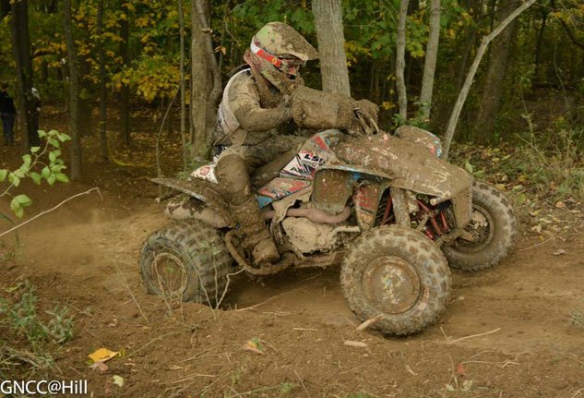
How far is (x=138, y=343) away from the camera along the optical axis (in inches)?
167

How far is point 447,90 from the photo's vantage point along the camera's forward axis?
42.9 feet

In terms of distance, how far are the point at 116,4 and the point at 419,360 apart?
468 inches

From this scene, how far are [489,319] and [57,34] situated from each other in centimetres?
1167

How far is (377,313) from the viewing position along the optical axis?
15.6 feet

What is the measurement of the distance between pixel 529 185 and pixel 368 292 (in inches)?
163

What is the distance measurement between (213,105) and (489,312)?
4.52m

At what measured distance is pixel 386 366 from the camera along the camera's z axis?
3877mm

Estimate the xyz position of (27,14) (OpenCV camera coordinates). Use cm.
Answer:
(-515, -359, 1202)

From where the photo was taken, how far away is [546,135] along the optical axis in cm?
1055

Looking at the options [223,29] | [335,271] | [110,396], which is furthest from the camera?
[223,29]

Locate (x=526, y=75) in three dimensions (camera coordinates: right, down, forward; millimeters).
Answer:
(4433, -2339, 11695)

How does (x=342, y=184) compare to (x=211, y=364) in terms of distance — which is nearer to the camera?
(x=211, y=364)

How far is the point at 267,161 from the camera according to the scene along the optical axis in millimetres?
5668

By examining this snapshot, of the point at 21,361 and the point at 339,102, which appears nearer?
the point at 21,361

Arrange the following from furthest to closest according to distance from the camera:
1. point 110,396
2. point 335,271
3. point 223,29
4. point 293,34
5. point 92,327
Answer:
point 223,29 → point 335,271 → point 293,34 → point 92,327 → point 110,396

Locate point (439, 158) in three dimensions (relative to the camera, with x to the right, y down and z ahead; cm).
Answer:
(125, -34, 524)

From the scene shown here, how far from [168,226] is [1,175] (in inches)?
87.0

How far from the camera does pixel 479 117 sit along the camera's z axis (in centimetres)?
1126

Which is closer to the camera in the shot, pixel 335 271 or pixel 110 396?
pixel 110 396

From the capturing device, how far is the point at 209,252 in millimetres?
5617

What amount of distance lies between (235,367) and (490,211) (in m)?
3.02

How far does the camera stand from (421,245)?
180 inches
